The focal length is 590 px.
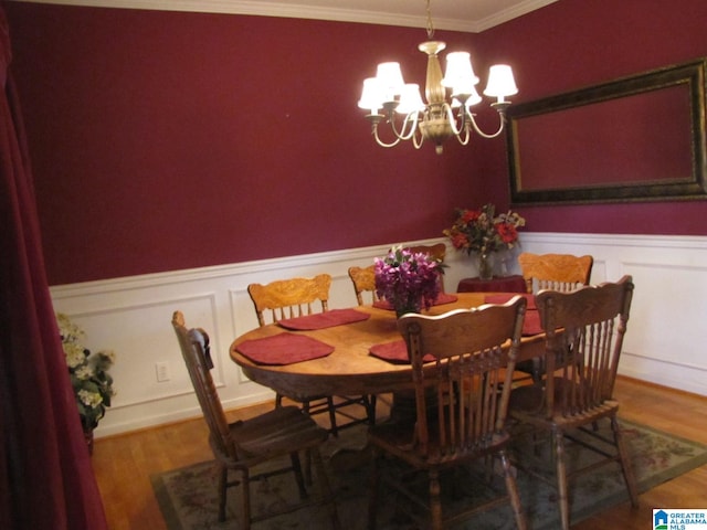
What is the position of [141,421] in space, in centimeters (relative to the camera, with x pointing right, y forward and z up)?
(-132, 365, -97)

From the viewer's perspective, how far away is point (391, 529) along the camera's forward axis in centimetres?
232

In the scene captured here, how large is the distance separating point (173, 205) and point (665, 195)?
2.99 m

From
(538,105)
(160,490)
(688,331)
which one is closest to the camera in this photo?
(160,490)

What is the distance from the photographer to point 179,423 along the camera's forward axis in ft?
12.2

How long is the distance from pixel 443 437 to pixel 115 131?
268 centimetres

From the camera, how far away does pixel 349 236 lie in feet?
13.9

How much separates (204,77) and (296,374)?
2.37 m

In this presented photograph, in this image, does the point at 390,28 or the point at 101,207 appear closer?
the point at 101,207

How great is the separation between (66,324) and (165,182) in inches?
40.7

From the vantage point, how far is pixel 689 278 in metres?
3.42

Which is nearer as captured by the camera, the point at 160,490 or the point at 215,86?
the point at 160,490

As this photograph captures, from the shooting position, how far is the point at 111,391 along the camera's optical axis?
10.7 feet

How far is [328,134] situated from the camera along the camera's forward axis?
4121 mm

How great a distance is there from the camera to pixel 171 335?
3693 mm

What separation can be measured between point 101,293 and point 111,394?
0.61m

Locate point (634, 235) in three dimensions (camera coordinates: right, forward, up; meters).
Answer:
(1.78, 3.70, 0.18)

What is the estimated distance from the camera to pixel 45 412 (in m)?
1.24

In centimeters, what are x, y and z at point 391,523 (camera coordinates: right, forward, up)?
(15, 236, -104)

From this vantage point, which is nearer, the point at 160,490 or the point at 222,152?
the point at 160,490

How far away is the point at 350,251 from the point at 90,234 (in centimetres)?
172

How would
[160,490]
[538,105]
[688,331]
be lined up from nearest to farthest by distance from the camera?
[160,490] → [688,331] → [538,105]

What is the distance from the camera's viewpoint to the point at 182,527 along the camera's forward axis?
8.14ft
